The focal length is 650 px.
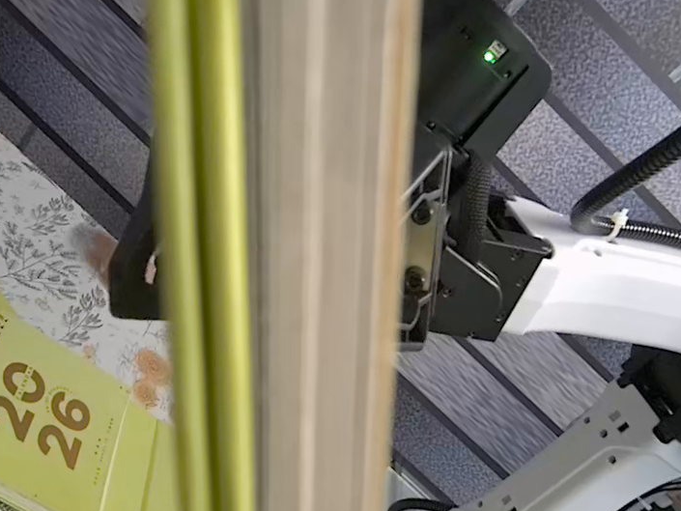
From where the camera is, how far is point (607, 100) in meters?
0.751

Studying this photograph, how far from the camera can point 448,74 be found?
278 mm

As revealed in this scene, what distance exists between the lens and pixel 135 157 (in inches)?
32.06

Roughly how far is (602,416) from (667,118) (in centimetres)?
37.1

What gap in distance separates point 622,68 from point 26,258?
2.146ft

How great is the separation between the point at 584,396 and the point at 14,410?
2.215ft

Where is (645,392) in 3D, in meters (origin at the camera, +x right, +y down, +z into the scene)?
(0.221, 0.095, 0.513)

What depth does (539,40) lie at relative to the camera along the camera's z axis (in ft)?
2.419

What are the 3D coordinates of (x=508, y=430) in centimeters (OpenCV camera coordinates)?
(21.3, 21.5, 88.6)

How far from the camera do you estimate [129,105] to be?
2.609 ft

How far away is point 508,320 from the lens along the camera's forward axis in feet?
1.134

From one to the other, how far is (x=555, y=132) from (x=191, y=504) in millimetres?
772

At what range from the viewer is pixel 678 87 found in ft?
2.432

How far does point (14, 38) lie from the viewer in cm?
78.4

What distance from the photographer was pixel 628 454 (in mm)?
498

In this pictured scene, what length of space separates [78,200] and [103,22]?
220 mm

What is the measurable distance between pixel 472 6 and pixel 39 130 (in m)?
0.709

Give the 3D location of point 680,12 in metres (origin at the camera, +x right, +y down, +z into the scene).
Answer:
(0.341, -0.233, 0.719)
